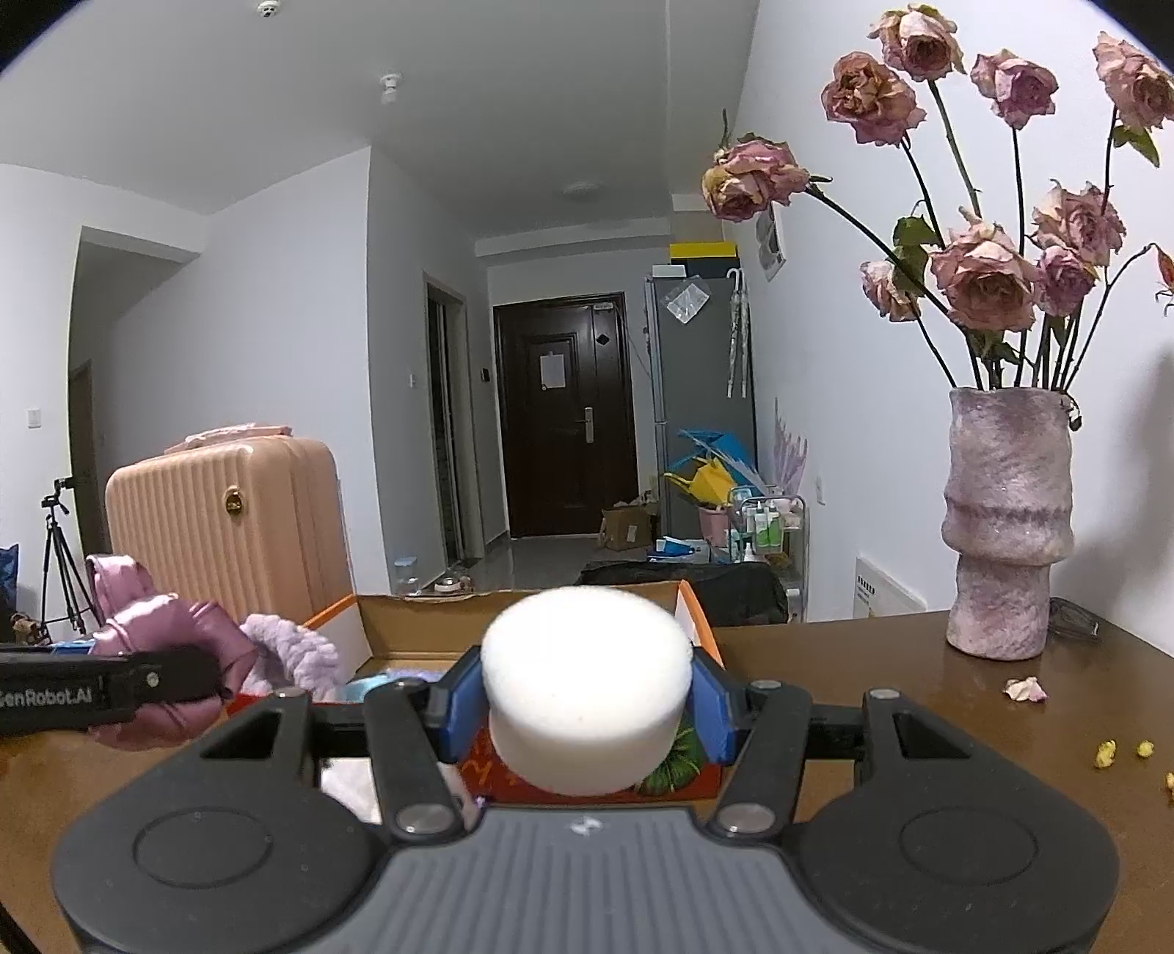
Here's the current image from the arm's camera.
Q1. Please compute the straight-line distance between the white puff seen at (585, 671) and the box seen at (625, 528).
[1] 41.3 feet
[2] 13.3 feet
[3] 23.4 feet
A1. [2] 13.3 feet

